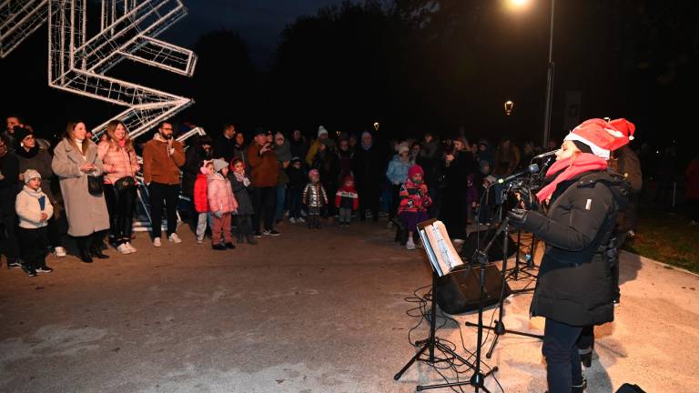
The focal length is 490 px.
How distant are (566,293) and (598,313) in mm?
245

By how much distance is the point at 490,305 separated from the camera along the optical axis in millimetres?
5621

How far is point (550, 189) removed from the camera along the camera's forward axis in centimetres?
336

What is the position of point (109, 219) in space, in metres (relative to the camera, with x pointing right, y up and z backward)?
(-3.88, -0.38, -7.92)

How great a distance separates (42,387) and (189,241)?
201 inches

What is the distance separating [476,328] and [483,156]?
29.0 feet

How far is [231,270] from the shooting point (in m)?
7.18

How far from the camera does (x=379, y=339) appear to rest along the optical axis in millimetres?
4875

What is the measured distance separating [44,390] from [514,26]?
23907mm

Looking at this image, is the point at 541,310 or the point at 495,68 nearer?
the point at 541,310

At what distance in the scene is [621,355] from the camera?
4633 millimetres

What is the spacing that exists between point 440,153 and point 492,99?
16.1 meters

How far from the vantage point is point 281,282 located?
6.67m

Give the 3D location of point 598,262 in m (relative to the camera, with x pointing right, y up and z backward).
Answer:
(1.62, -0.43, -3.19)

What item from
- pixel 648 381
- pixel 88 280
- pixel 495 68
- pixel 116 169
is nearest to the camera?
pixel 648 381

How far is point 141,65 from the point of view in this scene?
24.5m

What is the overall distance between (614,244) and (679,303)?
11.0ft

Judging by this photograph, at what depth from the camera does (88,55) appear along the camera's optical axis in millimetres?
10086

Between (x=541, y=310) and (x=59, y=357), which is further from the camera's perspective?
(x=59, y=357)

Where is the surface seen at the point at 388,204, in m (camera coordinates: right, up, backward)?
(1.01, -0.20, -12.84)

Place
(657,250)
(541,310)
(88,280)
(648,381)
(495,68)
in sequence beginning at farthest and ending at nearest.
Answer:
1. (495,68)
2. (657,250)
3. (88,280)
4. (648,381)
5. (541,310)

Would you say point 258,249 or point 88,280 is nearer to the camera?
point 88,280

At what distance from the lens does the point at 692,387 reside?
408cm
